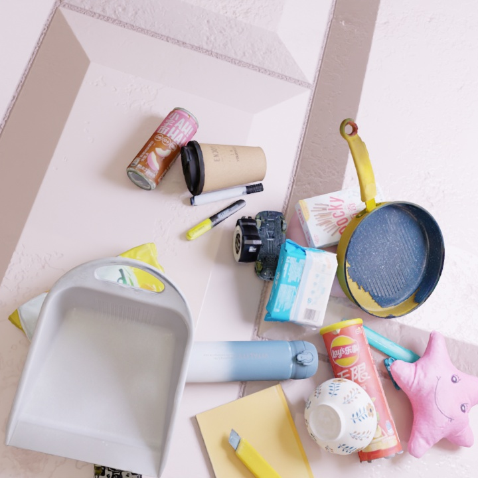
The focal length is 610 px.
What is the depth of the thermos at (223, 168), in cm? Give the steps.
Edges: (182, 170), (264, 152)
Physical size across the line of sight ≈ 14.2 cm
Size in pixels = √((264 − 182)² + (170 − 152)²) = 84 px
Depth = focal length × physical size ÷ size in pixels = 610 × 14.2 ÷ 84 = 103.1 cm
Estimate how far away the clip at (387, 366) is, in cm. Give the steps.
Edges: (393, 357), (396, 389)
Physical size across the line of sight ≈ 5.3 cm
Size in pixels = √((396 − 393)² + (389 − 357)²) = 32 px
Depth = focal length × physical size ÷ size in pixels = 610 × 5.3 ÷ 32 = 101.0 cm
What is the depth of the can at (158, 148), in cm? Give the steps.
Edges: (189, 112), (136, 185)
Physical size across the line of sight ≈ 15.4 cm
Size in pixels = √((189 − 136)² + (185 − 112)²) = 90 px
Depth = focal length × physical size ÷ size in pixels = 610 × 15.4 ÷ 90 = 104.4 cm
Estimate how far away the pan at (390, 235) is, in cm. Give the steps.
Edges: (354, 121), (350, 300)
Physical size across the line of sight ≈ 28.7 cm
Size in pixels = √((354 − 350)² + (300 − 121)²) = 179 px
Depth = focal length × physical size ÷ size in pixels = 610 × 28.7 ÷ 179 = 97.8 cm
